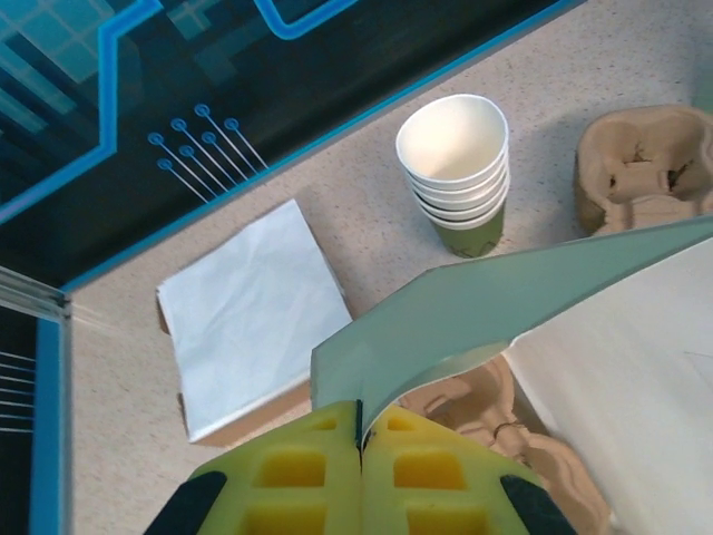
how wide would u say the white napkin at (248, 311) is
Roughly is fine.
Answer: 205 millimeters.
